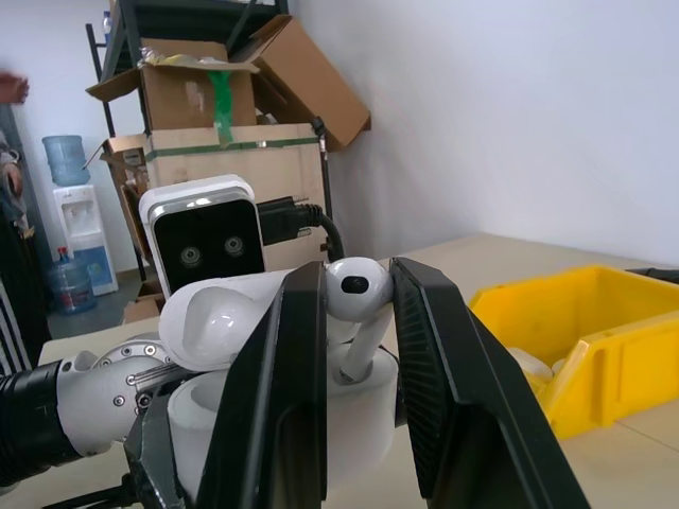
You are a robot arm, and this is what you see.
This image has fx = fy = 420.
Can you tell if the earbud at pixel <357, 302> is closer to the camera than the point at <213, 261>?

yep

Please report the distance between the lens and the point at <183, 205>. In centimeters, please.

~16.9 cm

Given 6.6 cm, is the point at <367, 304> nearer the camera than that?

nope

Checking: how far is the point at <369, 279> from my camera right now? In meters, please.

~0.093 m

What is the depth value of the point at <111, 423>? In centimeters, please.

~21.2 cm

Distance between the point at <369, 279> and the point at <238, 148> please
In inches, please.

~40.6 in

